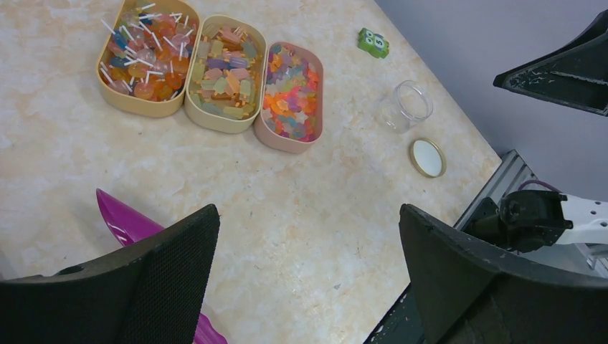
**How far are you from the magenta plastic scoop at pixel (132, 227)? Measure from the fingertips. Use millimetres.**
237 mm

